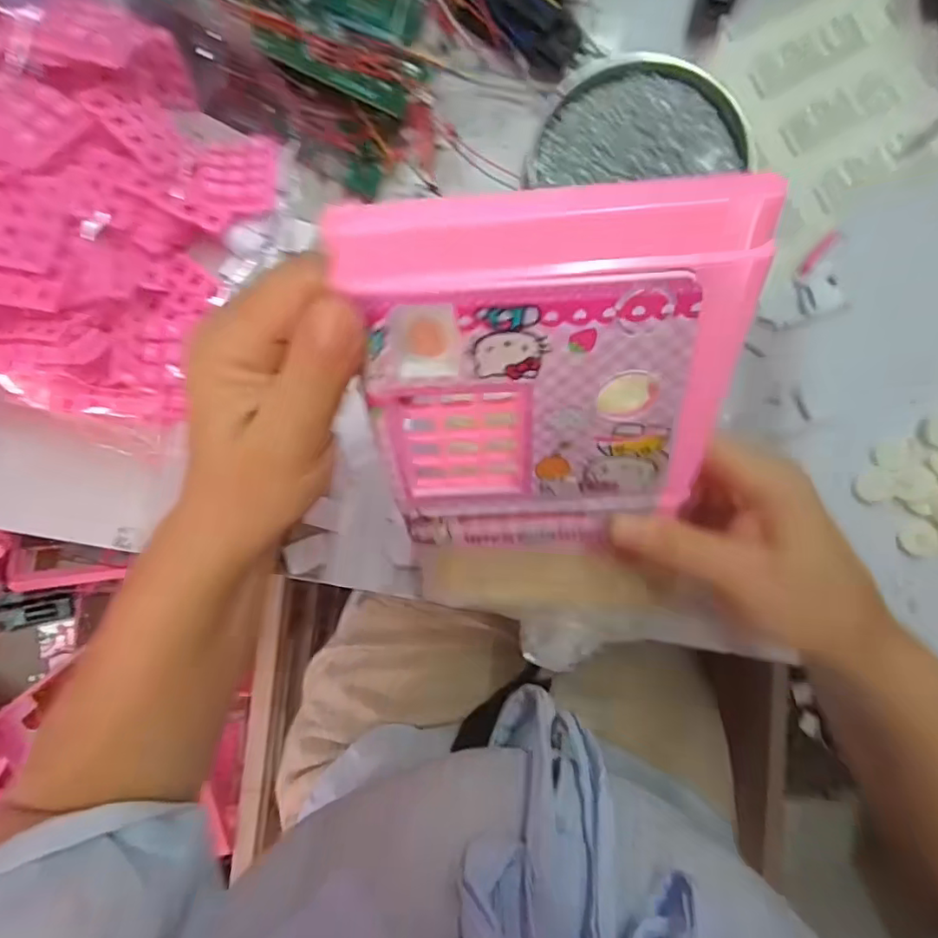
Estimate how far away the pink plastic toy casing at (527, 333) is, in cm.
20.9
